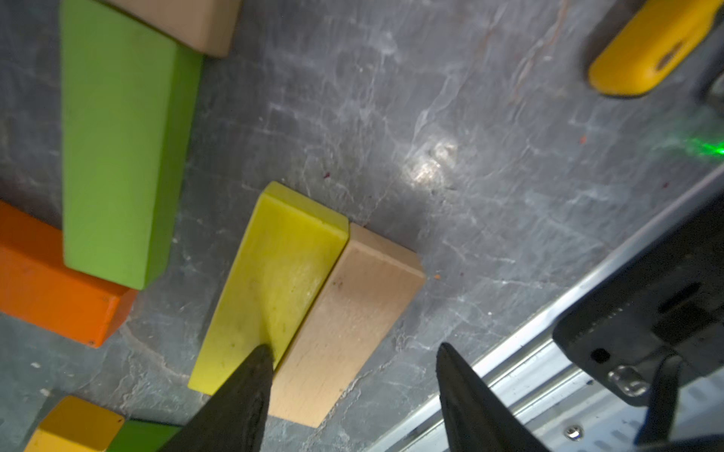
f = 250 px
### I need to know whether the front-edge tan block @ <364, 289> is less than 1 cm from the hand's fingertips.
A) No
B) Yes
A) No

